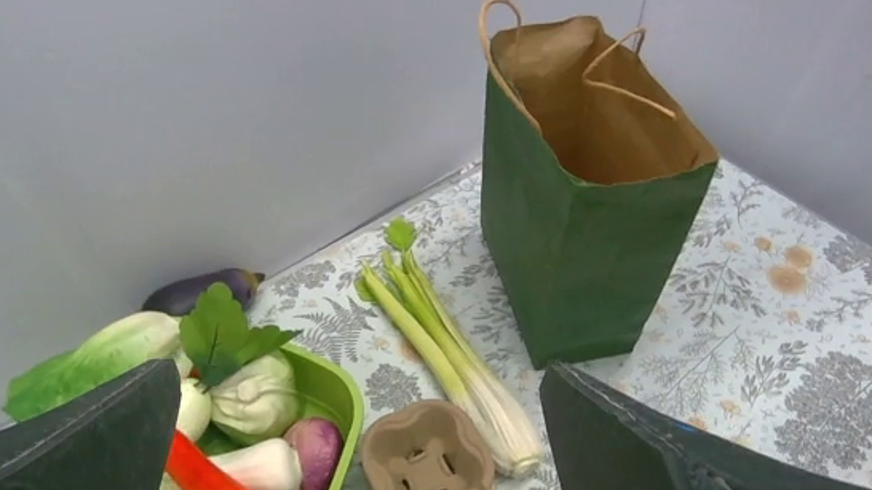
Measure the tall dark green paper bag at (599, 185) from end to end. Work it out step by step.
True size ≈ 33.1 cm
Opposite edges: (598, 20), (601, 357)
Apparent size = sqrt((601 - 598)^2 + (357 - 20)^2) = 337 px
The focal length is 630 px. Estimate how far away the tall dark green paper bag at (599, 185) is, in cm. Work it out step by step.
Distance = focal length * true size / apparent size = 630 * 33.1 / 337 = 61.9 cm
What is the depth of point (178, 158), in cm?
62.1
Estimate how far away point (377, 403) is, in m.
0.66
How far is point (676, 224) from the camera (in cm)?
49.9
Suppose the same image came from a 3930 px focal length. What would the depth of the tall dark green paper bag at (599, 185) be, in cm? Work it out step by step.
Distance = focal length * true size / apparent size = 3930 * 33.1 / 337 = 386.0 cm
